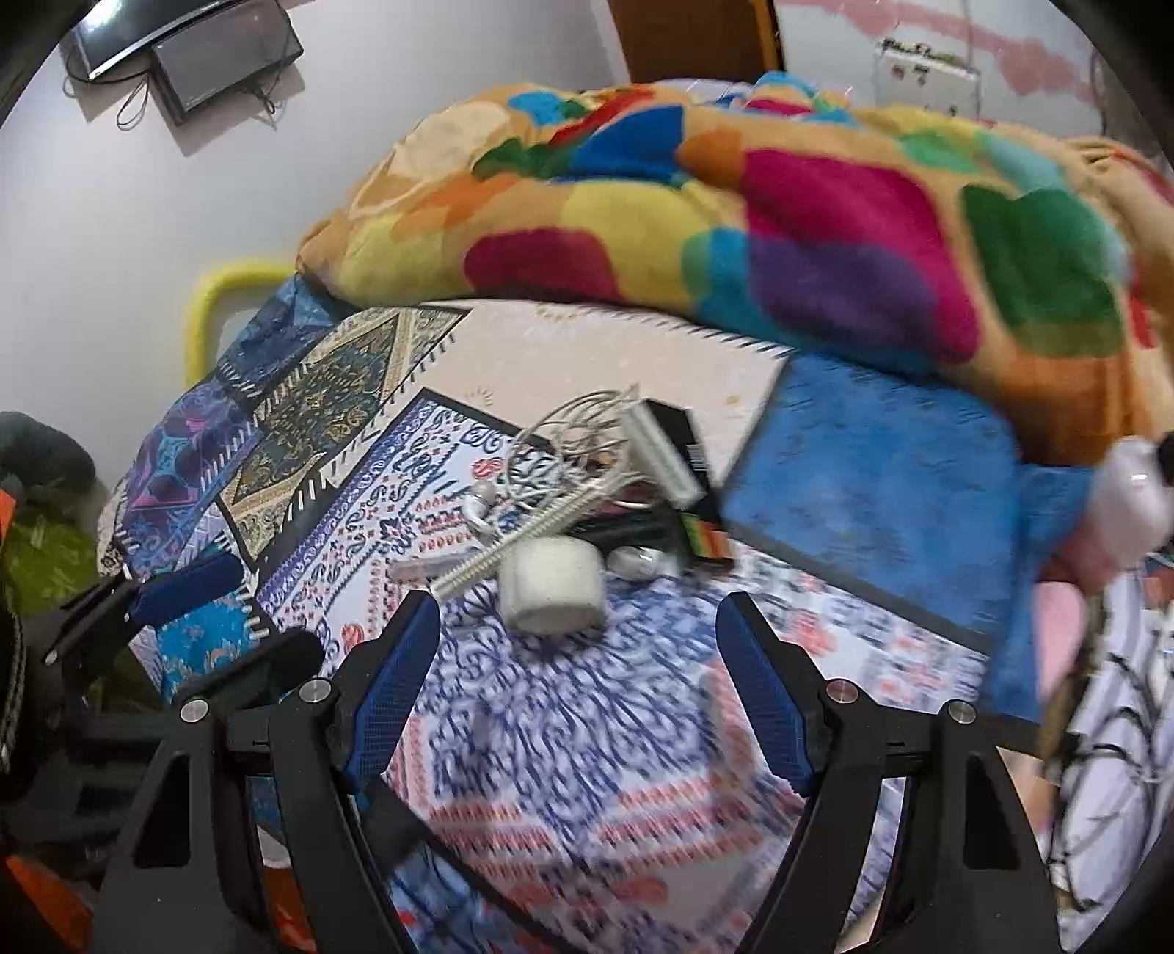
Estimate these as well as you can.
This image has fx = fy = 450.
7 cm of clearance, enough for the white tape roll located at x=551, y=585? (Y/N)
Y.
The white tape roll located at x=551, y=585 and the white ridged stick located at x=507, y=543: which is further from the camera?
white ridged stick
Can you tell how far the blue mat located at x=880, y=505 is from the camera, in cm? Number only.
15.5
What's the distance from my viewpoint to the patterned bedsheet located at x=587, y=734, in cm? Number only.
14.3
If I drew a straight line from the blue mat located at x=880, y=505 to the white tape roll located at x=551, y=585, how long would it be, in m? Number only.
0.136
